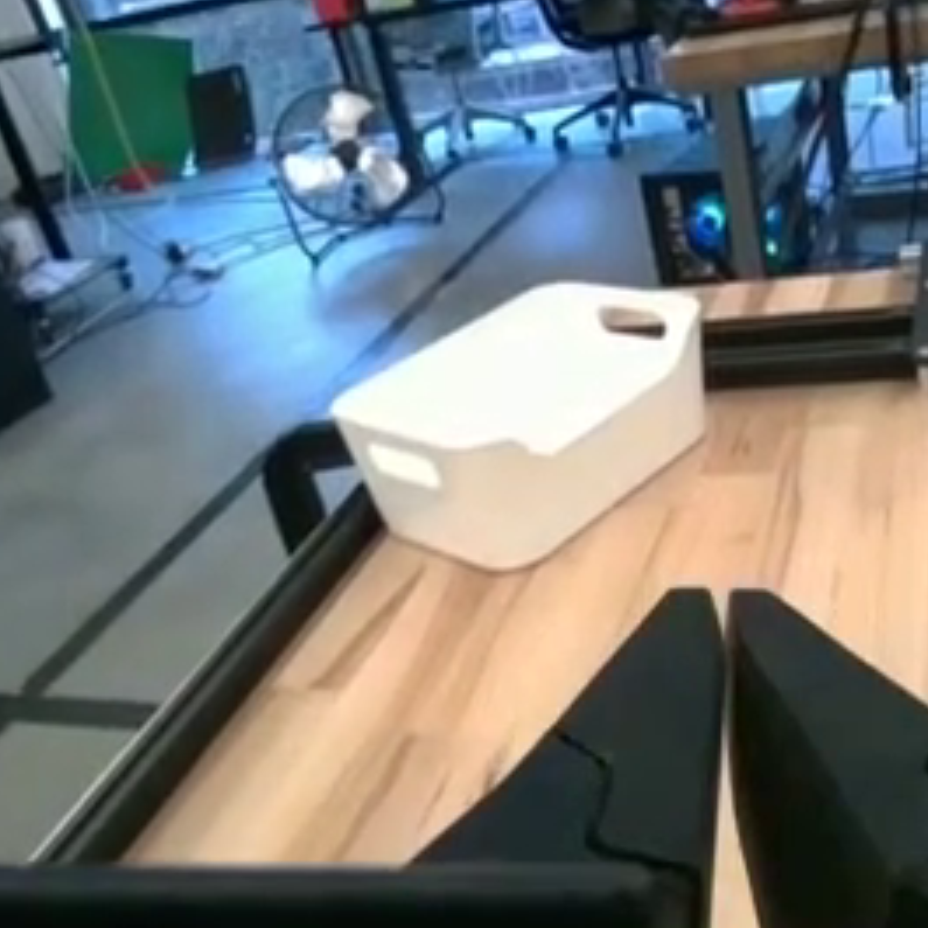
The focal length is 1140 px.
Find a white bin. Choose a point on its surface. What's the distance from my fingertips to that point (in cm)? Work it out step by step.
Where the fingertips would meet: pixel (726, 636), depth ≈ 11.0 cm
White bin: pixel (555, 456), depth ≈ 58.8 cm
Forward = object depth − fingertip depth = 58.8 − 11.0 = 47.8 cm
Right of the fingertips ≈ -4.4 cm
Down from the fingertips ≈ -0.9 cm
Straight-line distance = √(forward² + right² + down²) = √(47.8² + (-4.4)² + (-0.9)²) = 48.0 cm
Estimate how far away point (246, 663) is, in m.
0.56
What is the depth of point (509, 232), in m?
4.19
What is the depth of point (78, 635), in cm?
227.8
